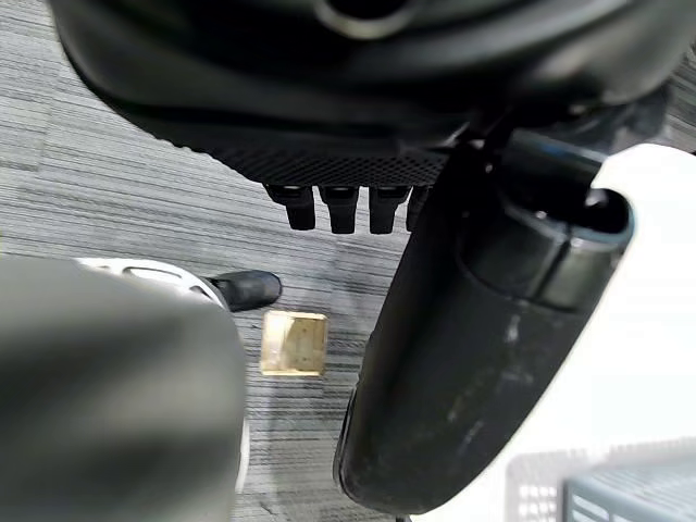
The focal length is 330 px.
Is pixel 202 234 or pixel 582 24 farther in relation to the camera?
pixel 202 234

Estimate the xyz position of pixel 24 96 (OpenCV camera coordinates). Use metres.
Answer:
(-0.561, -0.292, 0.530)

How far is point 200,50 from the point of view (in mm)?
46

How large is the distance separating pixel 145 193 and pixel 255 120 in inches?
24.93

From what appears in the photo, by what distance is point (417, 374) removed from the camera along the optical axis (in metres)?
0.063

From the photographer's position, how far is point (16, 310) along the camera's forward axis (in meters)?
0.065

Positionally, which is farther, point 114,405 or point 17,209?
point 17,209

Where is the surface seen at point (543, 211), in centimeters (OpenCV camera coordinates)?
(2.7, -1.0, 5.1)

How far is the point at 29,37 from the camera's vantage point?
1.782ft

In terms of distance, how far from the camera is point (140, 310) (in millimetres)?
77

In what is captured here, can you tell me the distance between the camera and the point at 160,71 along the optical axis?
4.9 cm

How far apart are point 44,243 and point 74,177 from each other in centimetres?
11.5

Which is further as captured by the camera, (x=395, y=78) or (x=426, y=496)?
(x=426, y=496)

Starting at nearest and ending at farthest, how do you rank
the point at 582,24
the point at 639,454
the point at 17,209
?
the point at 582,24
the point at 639,454
the point at 17,209

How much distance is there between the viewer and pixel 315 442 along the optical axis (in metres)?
0.612

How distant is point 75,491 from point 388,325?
0.057 metres

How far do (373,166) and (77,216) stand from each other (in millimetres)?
658

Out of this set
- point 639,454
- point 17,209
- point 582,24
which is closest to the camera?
point 582,24

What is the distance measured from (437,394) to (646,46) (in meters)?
0.063

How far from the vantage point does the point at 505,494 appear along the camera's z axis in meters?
0.326

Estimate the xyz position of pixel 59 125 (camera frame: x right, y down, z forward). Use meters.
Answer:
(-0.507, -0.245, 0.541)

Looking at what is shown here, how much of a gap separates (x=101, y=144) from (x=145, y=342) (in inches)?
26.31

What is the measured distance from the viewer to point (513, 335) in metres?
0.055
